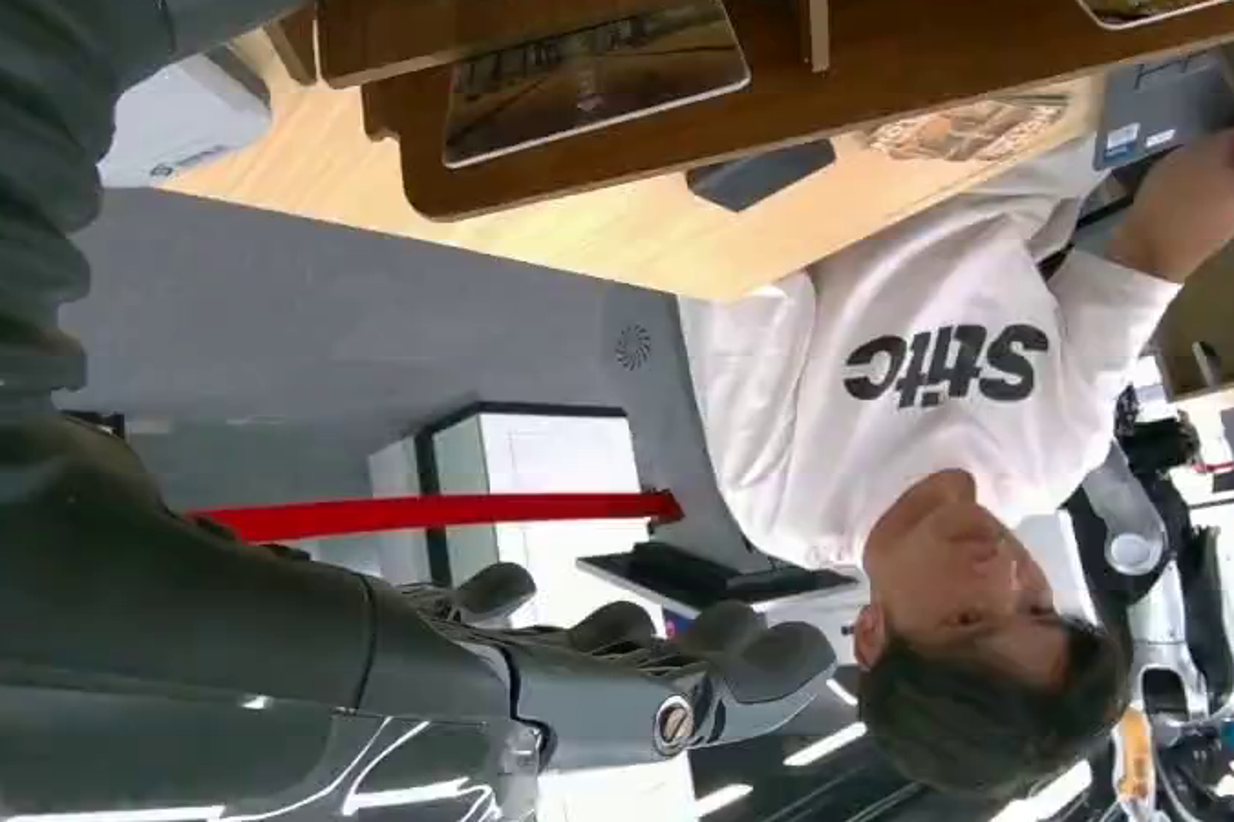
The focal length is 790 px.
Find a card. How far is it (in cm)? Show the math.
Pixel: (596, 77)
Edges: (444, 118), (735, 36)
Size in the image = sqrt((735 - 444)**2 + (118 - 36)**2) = 302 px
True size ~ 5.6 cm
Distance = focal length * true size / size in the image = 790 * 5.6 / 302 = 14.6 cm
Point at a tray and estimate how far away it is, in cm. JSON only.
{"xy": [944, 48], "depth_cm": 17.2}
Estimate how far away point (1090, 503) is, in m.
1.647
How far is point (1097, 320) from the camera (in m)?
0.758
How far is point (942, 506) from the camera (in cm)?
74.4
